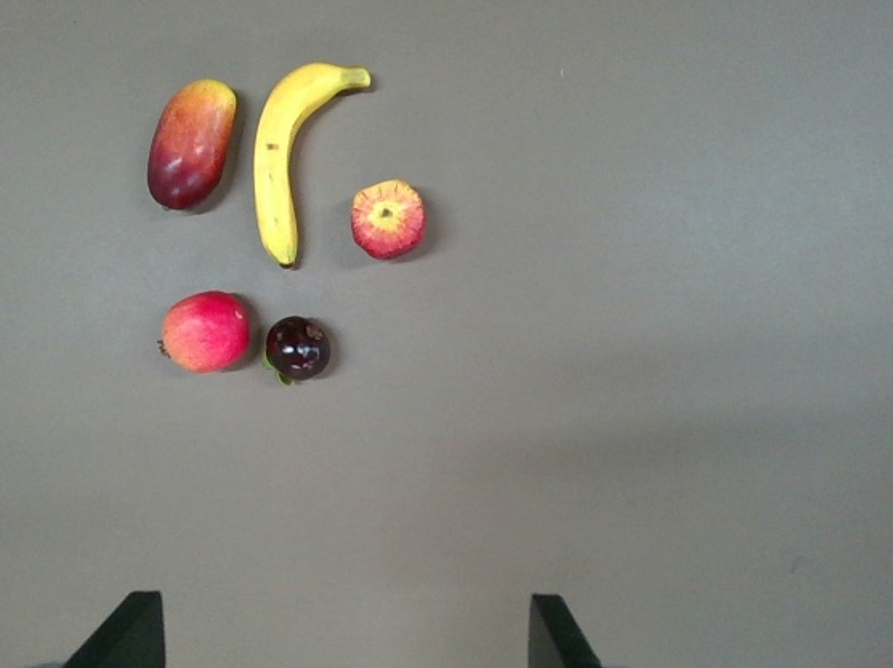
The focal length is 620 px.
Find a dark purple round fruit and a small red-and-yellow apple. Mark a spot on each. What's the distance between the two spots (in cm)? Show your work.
Dark purple round fruit: at (299, 346), depth ≈ 56.8 cm
Small red-and-yellow apple: at (388, 220), depth ≈ 53.6 cm
Gap in the image plane ≈ 13.5 cm
Depth gap = 56.8 - 53.6 = 3.2 cm
Distance = √(gap in the image plane² + depth gap²) = √(13.5² + 3.2²) = 13.9 cm
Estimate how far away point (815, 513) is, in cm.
60.3
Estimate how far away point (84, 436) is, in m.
0.646
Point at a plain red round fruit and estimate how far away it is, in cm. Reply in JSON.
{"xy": [207, 332], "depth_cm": 56.0}
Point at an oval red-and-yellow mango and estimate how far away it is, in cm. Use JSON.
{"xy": [193, 144], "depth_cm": 54.9}
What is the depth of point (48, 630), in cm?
68.0
